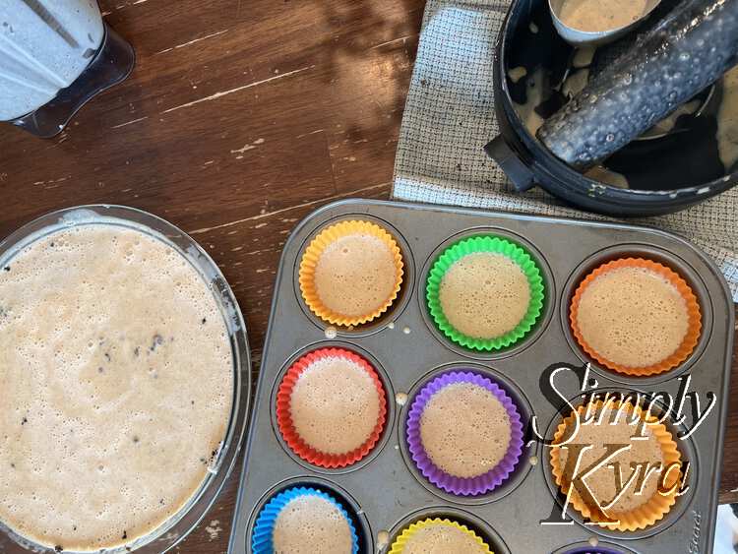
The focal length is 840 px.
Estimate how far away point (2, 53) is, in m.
0.441
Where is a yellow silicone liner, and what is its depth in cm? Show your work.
Position in the image: (645, 508)
Edge pixels: (559, 423), (669, 510)
Apparent size = sqrt((669 - 559)**2 + (510 - 423)**2) = 140 px
True size ~ 7.5 cm
Distance from the camera = focal length * true size / apparent size = 840 * 7.5 / 140 = 45.0 cm
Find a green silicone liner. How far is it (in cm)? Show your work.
Position in the image: (497, 249)
Edge pixels: (431, 268), (540, 312)
Apparent size = sqrt((540 - 431)**2 + (312 - 268)**2) = 118 px
True size ~ 6.5 cm
Distance from the camera = focal length * true size / apparent size = 840 * 6.5 / 118 = 46.3 cm
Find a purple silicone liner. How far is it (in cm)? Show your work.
Position in the image: (433, 468)
Edge pixels: (437, 377), (487, 492)
Apparent size = sqrt((487 - 437)**2 + (492 - 377)**2) = 125 px
True size ~ 6.9 cm
Distance from the camera = focal length * true size / apparent size = 840 * 6.9 / 125 = 46.4 cm
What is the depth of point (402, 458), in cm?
45.4
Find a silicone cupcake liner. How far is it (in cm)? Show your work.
Position in the image: (682, 290)
Edge pixels: (574, 293), (699, 338)
Apparent size = sqrt((699 - 574)**2 + (338 - 293)**2) = 133 px
True size ~ 7.2 cm
Distance from the camera = focal length * true size / apparent size = 840 * 7.2 / 133 = 45.5 cm
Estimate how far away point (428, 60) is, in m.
0.489
